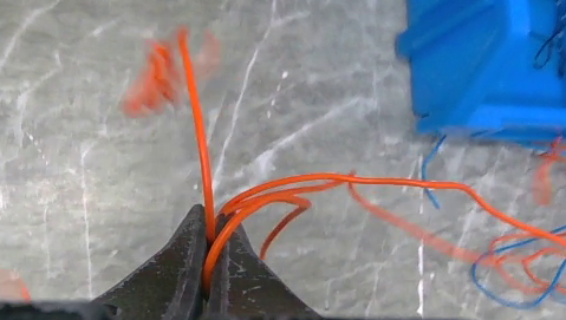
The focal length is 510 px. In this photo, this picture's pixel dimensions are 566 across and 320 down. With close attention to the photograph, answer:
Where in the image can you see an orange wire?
(401, 182)

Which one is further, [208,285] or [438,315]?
[438,315]

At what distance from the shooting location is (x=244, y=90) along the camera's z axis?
0.331m

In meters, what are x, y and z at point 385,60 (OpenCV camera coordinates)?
(0.071, -0.070, 0.365)

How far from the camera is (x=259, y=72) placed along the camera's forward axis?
33.6 centimetres

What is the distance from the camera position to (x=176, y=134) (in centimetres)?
31.4

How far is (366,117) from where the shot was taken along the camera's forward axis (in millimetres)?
355

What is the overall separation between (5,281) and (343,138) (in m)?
0.225

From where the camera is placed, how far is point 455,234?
1.196ft

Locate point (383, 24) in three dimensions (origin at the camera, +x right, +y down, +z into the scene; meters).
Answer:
(0.070, -0.096, 0.369)

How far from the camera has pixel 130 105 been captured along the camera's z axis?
0.307m

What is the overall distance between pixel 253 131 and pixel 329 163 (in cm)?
5.5

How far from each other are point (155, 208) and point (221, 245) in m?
0.206

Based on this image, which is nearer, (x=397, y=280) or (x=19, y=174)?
(x=19, y=174)

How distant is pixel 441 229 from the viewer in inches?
14.24

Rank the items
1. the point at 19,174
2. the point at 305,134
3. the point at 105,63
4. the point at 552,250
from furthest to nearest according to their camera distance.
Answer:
the point at 552,250
the point at 305,134
the point at 105,63
the point at 19,174

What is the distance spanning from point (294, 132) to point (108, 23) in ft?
0.451

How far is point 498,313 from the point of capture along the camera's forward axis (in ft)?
1.203
